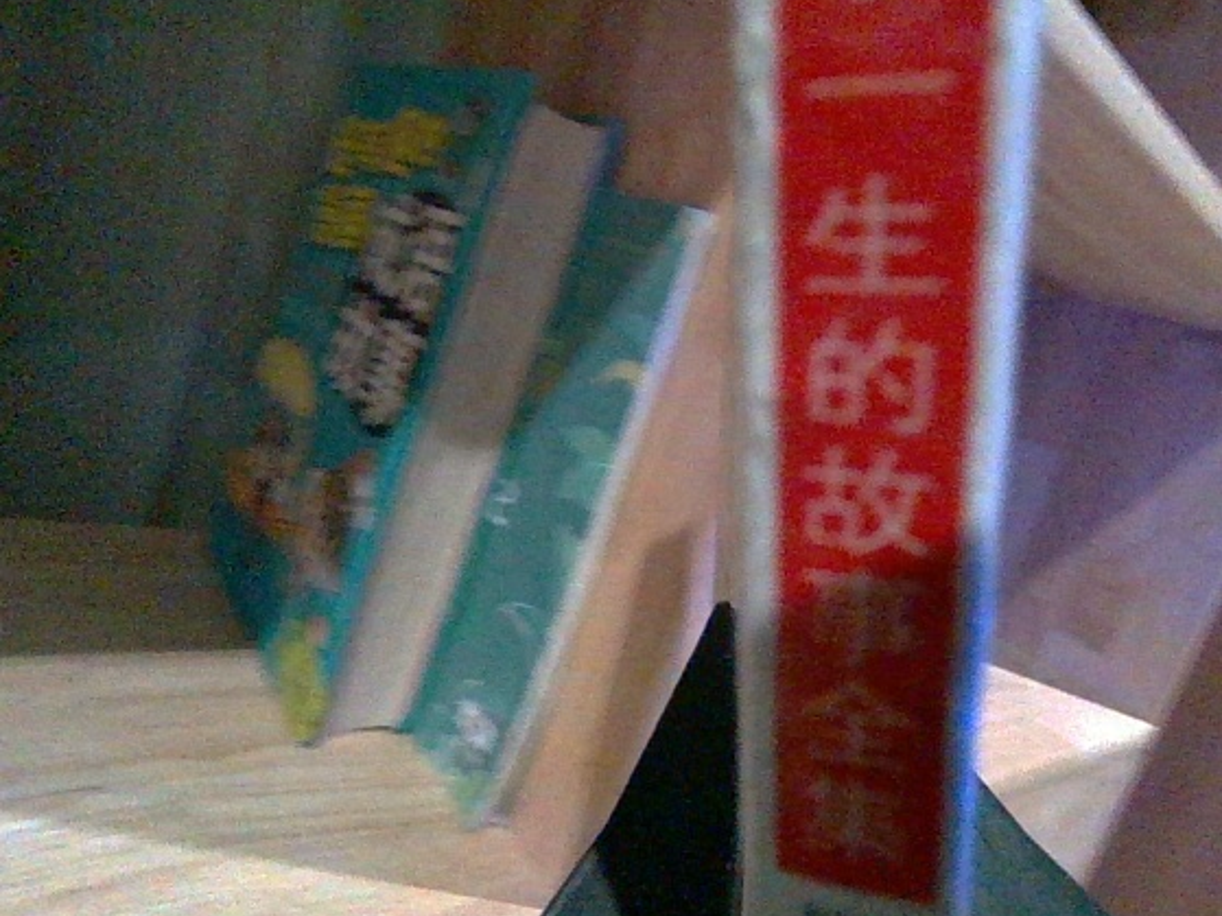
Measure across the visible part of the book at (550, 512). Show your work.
Physical span ~ 21.6 cm
Opposite edges: (453, 788), (660, 203)
Span in pixels = sqrt((660 - 453)**2 + (788 - 203)**2) = 621 px
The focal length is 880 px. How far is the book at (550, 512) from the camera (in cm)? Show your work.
Distance = focal length * physical span / span in pixels = 880 * 21.6 / 621 = 30.6 cm
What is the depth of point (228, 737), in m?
0.300
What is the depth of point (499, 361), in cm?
30.5
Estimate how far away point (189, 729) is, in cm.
29.8
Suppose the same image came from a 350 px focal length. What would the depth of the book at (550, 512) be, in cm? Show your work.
Distance = focal length * physical span / span in pixels = 350 * 21.6 / 621 = 12.2 cm
